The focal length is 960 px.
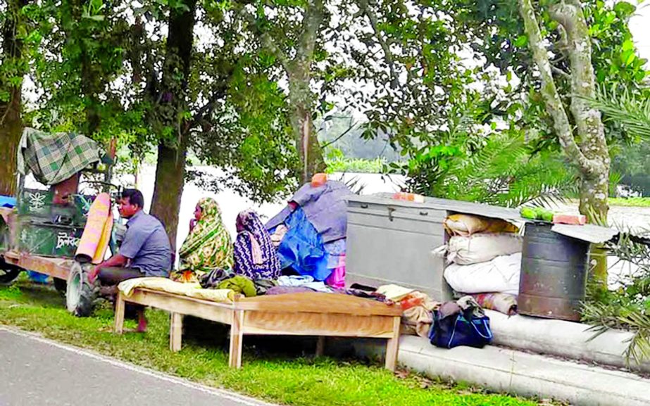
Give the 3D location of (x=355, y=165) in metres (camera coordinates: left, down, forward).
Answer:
(-0.54, -0.66, 16.61)

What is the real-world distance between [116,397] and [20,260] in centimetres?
589

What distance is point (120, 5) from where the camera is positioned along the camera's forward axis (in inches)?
518

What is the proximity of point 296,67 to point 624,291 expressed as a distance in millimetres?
5874

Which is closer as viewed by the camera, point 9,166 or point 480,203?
point 480,203

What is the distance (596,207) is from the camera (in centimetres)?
1009

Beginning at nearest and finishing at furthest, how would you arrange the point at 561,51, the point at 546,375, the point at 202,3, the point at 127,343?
the point at 546,375
the point at 127,343
the point at 561,51
the point at 202,3

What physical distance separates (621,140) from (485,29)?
2827 millimetres

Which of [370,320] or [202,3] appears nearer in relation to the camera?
[370,320]

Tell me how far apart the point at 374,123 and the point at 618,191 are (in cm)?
474

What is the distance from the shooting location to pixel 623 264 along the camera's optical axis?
938cm

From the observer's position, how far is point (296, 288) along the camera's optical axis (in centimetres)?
1002

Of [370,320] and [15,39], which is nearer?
[370,320]

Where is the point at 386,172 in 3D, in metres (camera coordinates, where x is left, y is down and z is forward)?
(-0.87, -0.43, 13.62)

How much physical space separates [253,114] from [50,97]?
11.8 feet

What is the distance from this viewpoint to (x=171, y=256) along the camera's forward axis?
11.1m

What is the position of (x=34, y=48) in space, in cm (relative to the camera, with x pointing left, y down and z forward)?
(474, -253, 1563)

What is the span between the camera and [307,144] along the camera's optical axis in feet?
43.5

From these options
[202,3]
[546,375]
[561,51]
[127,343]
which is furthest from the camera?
[202,3]

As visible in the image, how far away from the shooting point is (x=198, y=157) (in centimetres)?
1811

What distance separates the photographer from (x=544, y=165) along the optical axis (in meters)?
11.8

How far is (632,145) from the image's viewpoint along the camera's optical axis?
1204cm

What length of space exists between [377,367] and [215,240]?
263 centimetres
